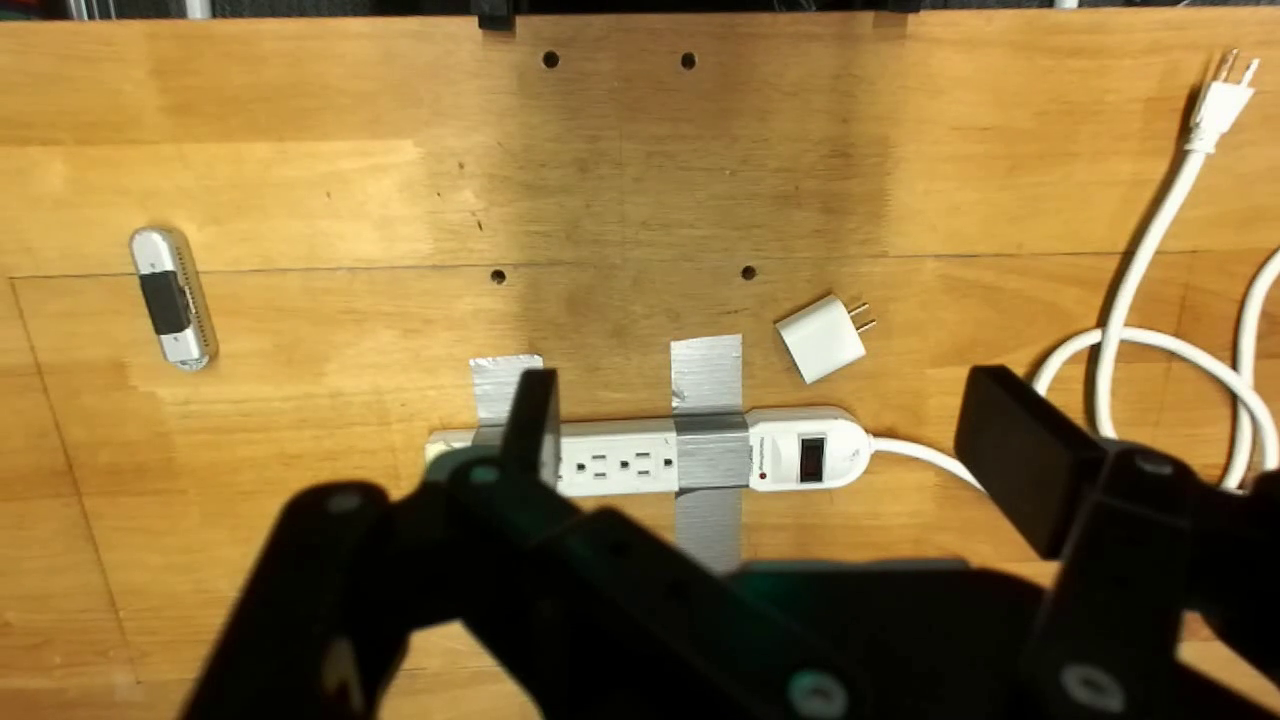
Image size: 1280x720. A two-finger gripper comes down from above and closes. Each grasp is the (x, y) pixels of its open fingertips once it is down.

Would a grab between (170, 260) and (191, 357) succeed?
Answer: No

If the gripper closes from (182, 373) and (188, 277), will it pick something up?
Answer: No

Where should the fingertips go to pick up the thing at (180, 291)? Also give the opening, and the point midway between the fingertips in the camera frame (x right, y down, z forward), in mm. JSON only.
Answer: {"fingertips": [[130, 315], [223, 273]], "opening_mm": 71, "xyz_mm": [-299, -44, 472]}

